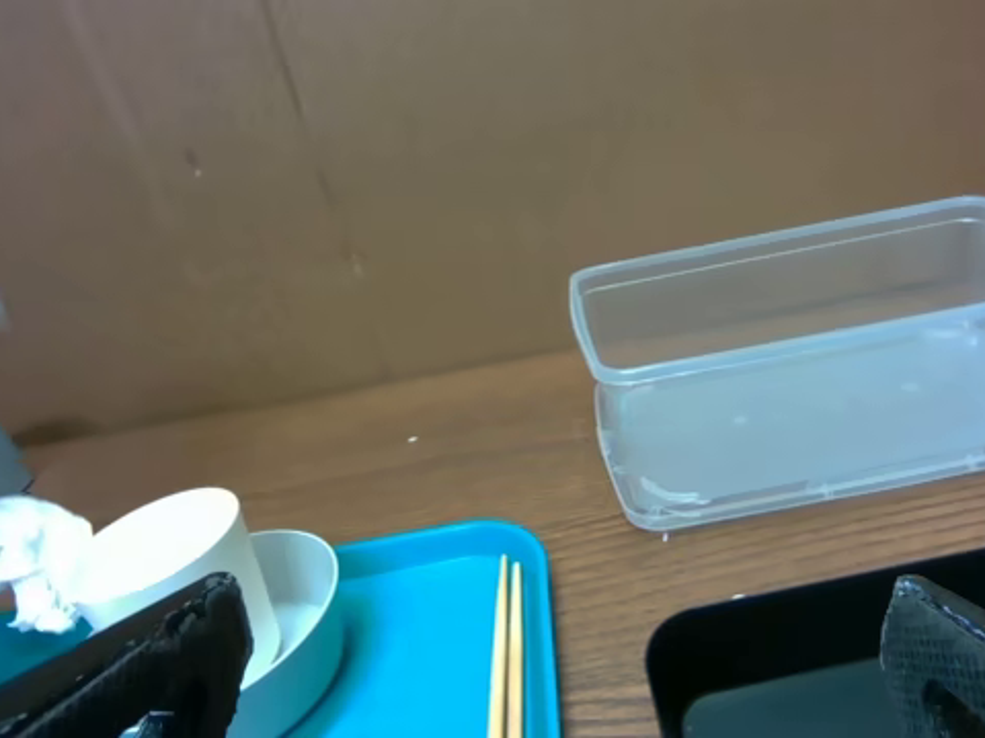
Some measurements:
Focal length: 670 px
To drag a cursor across this photo from the chopstick at (x=507, y=648) to the cup at (x=179, y=540), which way would you move the mouse, right or left? left
If the aim is to nudge the cup at (x=179, y=540) so it ends up further from the white tissue at (x=23, y=550), should the gripper contact the cup at (x=179, y=540) on its right or left side from the camera's perspective? left
Viewed from the camera, which direction does the white tissue at (x=23, y=550) move if it trades places with the chopstick at (x=507, y=648): right or left? right
